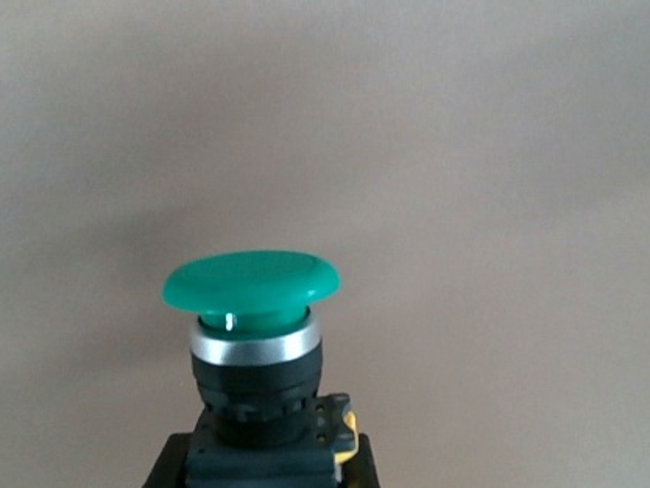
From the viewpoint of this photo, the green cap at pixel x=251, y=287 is 12.8 cm away.
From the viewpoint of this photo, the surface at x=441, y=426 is 34.8 cm away.
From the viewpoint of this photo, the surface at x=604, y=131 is 28.3 cm away.
